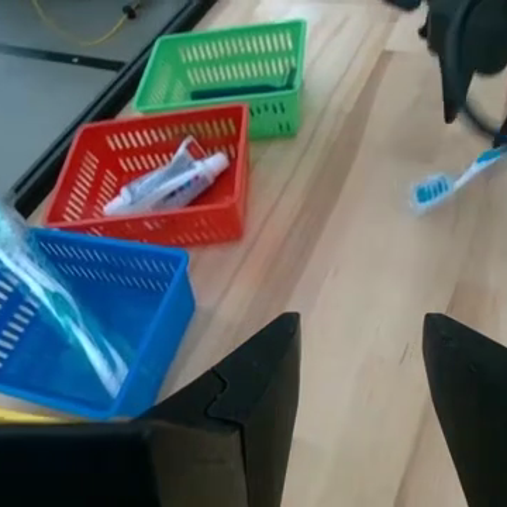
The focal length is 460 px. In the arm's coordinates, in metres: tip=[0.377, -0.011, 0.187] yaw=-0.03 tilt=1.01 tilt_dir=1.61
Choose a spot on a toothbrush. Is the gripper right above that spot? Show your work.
Toothbrush: pixel (440, 185)
Where the gripper would land: (378, 493)
Gap right in the picture ≈ 0.064 m
Gap up in the picture ≈ 0.211 m
Picture right, in the arm's axes = (cos(yaw), sin(yaw)) = (cos(-0.03), sin(-0.03)) = (1.000, -0.030)
Picture up, in the arm's axes = (-sin(yaw), cos(yaw)) = (0.030, 1.000)
Move = gap right · picture right + gap up · picture up = 0.064 · (1.000, -0.030) + 0.211 · (0.030, 1.000) = (0.070, 0.209) m
Goal = tip + move = (0.377, -0.011) + (0.070, 0.209) = (0.447, 0.198) m
Distance to move = √(0.070² + 0.209²) = 0.220 m
Lined up (within 0.02 m)? 0.220 ≥ 0.02, so no
